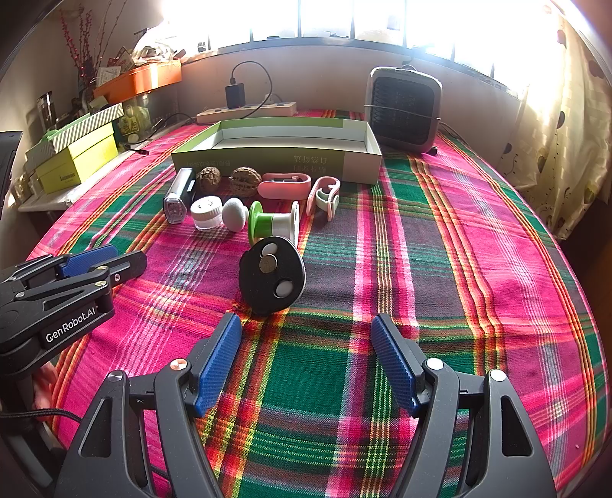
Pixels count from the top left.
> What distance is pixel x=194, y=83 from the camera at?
51.2cm
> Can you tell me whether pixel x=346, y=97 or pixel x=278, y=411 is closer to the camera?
pixel x=278, y=411
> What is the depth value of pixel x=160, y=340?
11.3cm
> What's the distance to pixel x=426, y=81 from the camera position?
23.1cm
